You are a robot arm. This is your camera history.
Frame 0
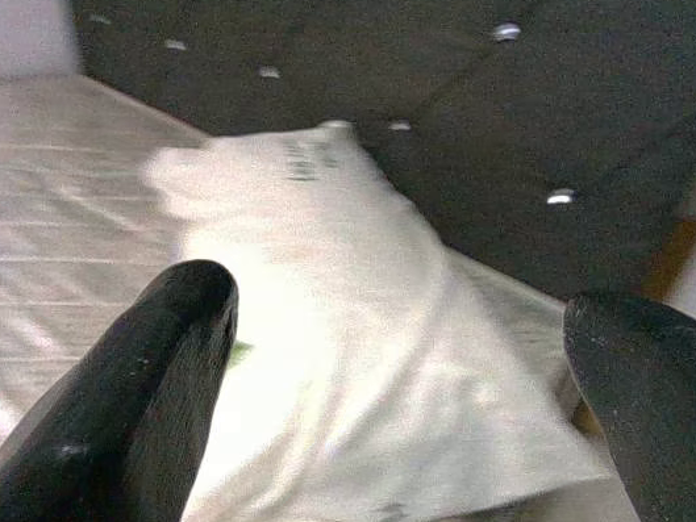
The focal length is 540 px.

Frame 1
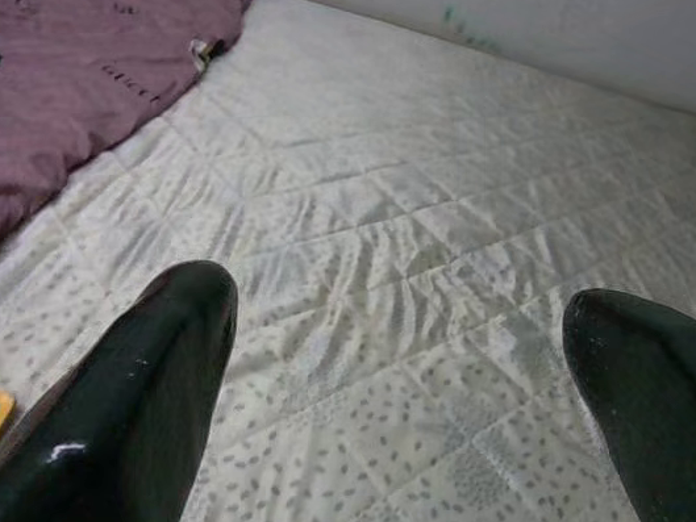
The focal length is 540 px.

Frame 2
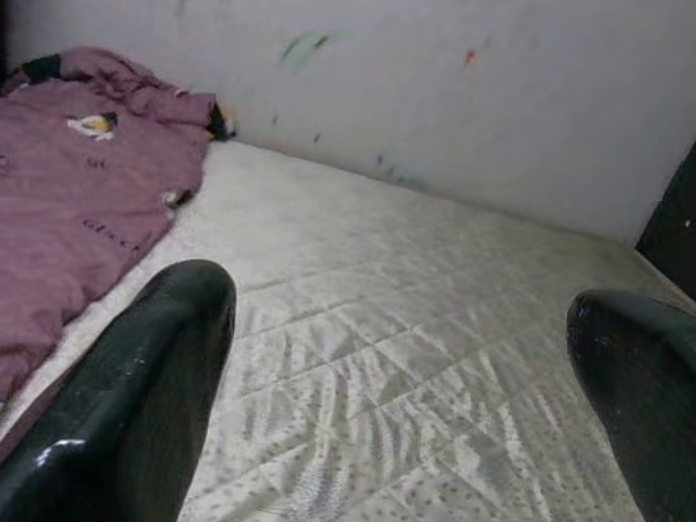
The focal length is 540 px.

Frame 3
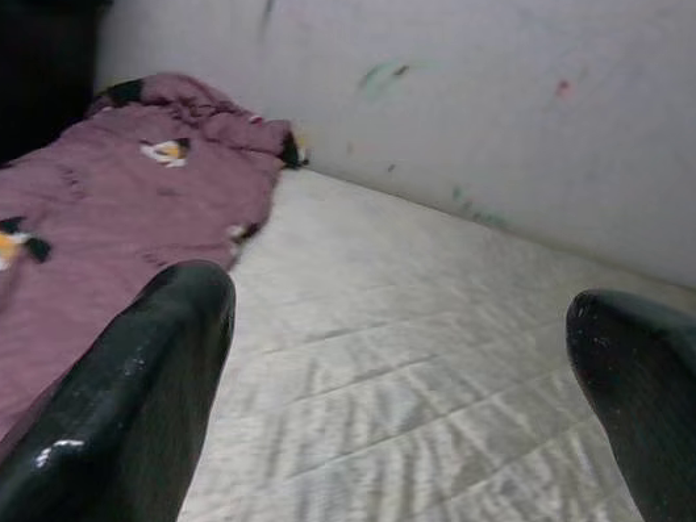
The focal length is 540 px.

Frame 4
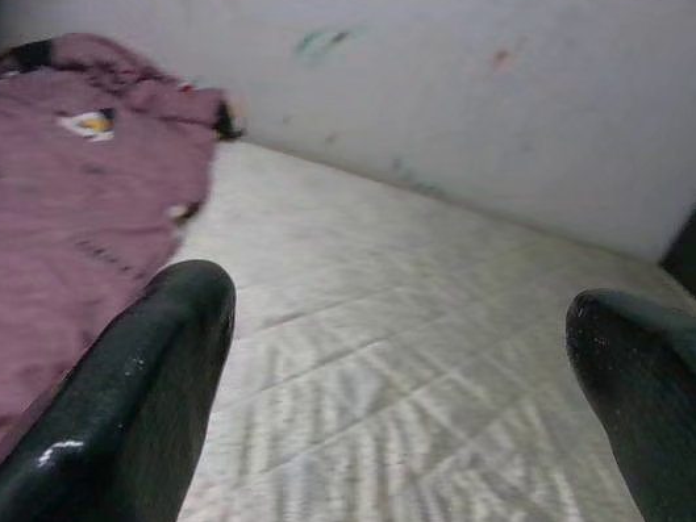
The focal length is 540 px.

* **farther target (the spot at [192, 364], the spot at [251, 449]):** The spot at [251, 449].
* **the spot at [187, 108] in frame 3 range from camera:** 123 centimetres.
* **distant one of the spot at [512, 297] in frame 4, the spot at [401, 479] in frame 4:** The spot at [512, 297] in frame 4.
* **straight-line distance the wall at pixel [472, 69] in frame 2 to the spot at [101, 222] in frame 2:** 96 centimetres.
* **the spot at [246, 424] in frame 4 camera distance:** 56 centimetres.
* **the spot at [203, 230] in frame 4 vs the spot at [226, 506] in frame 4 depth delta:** 40 centimetres.
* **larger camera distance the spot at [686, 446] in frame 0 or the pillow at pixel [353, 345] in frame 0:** The pillow at pixel [353, 345] in frame 0.
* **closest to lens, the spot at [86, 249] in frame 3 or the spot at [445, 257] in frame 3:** The spot at [86, 249] in frame 3.
